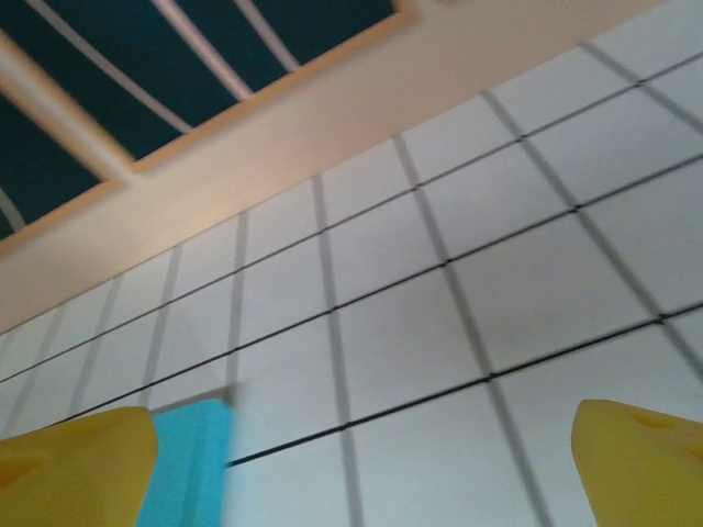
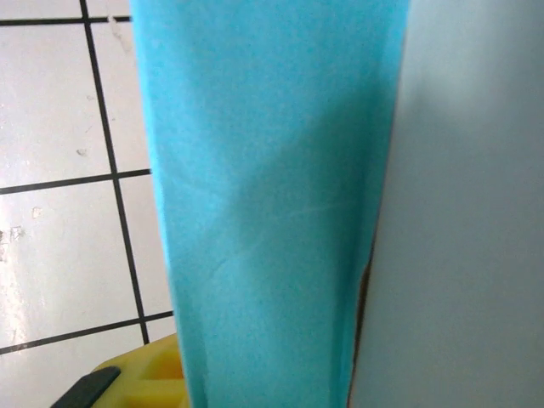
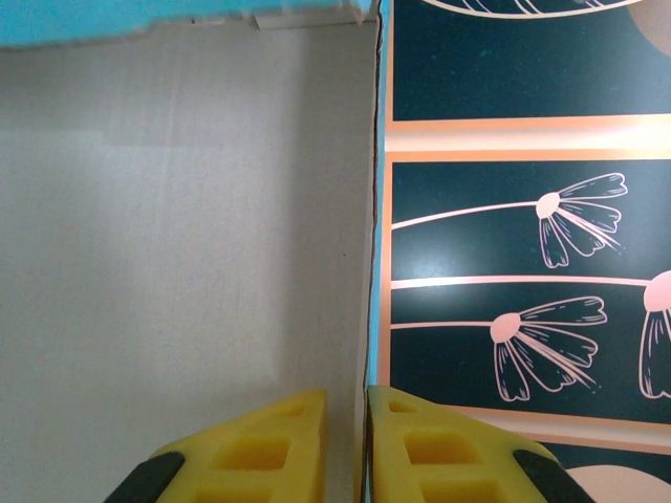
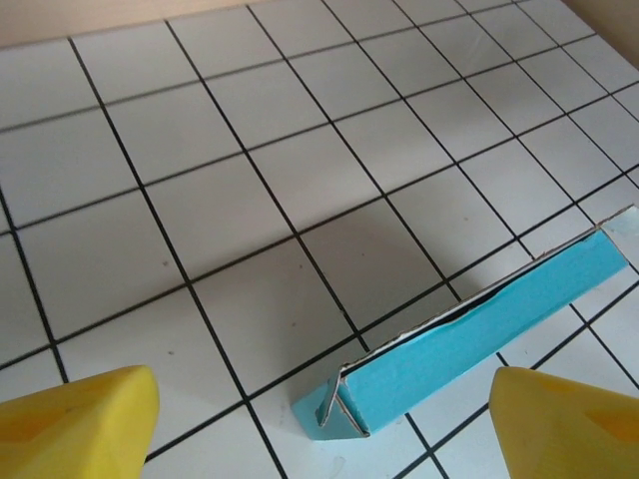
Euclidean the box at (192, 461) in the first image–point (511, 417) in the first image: 209 mm
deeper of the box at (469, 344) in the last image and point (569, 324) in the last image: Point (569, 324) in the last image
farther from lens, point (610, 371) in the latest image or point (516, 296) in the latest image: Point (610, 371) in the latest image
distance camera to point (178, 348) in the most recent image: 290 mm
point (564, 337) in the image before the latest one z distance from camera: 477 mm
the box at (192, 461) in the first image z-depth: 291 mm
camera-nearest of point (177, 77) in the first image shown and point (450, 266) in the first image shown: Point (450, 266) in the first image shown
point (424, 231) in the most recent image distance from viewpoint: 378 mm
